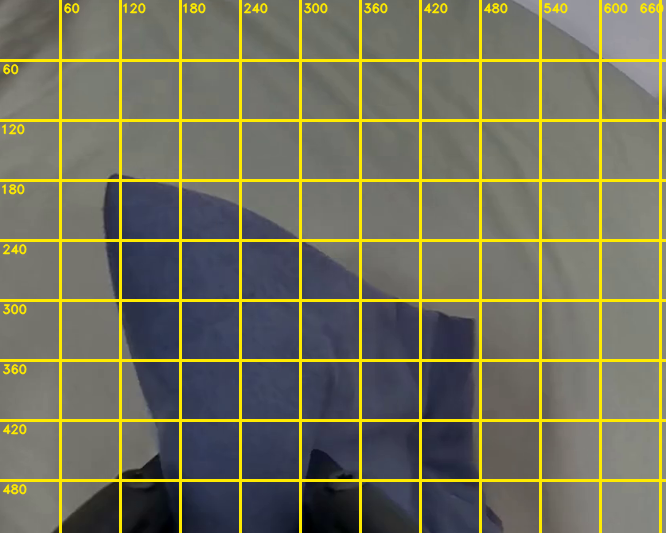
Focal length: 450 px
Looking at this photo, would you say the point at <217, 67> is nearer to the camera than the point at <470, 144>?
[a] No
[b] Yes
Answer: b
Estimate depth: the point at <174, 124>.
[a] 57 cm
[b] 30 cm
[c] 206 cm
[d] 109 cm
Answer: b
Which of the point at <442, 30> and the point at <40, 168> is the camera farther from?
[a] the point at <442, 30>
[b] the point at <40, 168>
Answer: a
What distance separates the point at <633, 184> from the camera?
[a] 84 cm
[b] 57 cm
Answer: b
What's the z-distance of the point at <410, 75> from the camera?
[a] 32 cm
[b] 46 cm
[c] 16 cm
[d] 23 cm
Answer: b
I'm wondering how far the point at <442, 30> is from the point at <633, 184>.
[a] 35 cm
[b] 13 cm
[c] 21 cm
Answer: a
